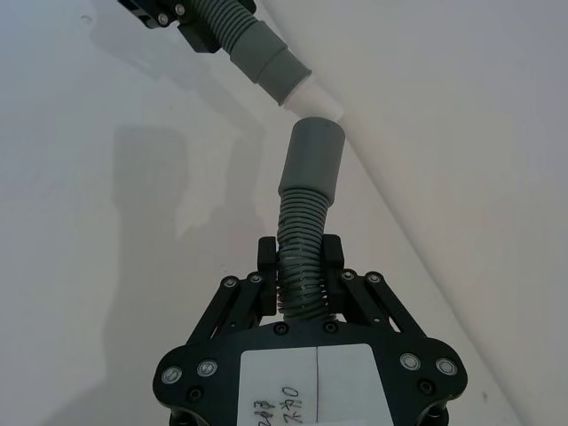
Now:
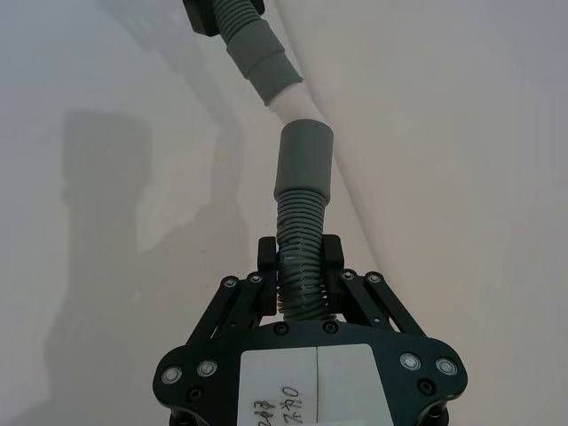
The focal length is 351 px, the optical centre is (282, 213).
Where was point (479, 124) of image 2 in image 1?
[481, 65]
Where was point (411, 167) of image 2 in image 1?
[415, 127]
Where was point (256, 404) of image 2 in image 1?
on the gripper
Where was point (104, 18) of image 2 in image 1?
[62, 55]
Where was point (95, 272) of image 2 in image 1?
[105, 310]
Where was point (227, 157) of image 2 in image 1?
[215, 165]
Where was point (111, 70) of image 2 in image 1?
[80, 107]
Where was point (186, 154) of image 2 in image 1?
[172, 172]
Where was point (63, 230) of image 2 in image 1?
[66, 275]
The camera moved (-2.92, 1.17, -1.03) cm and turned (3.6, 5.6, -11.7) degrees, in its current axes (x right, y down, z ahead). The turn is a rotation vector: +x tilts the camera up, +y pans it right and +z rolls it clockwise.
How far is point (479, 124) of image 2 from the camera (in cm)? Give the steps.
Same point in image 1: (481, 65)
Lens distortion: small
With the camera's turn undone = (481, 65) rotated by (-3.6, -5.6, 11.7) degrees = (456, 134)
Disparity in x = 456 - 479 = -23 px
Pixels from centre = 456 - 282 = 174 px
Depth = (focal length * move right - pixels from centre * move ahead) / disparity = (351 * (-2.92) - 174 * (-1.03)) / (-23) = (-1024.92 - (-179.22)) / (-23) = -845.7 / (-23) = 36.8 cm
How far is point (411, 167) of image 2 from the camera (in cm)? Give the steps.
Same point in image 1: (415, 127)
Lens distortion: small
With the camera's turn undone = (415, 127) rotated by (-3.6, -5.6, 11.7) degrees = (388, 176)
Disparity in x = 388 - 411 = -23 px
Pixels from centre = 388 - 282 = 106 px
Depth = (focal length * move right - pixels from centre * move ahead) / disparity = (351 * (-2.92) - 106 * (-1.03)) / (-23) = (-1024.92 - (-109.18)) / (-23) = -915.74 / (-23) = 39.8 cm
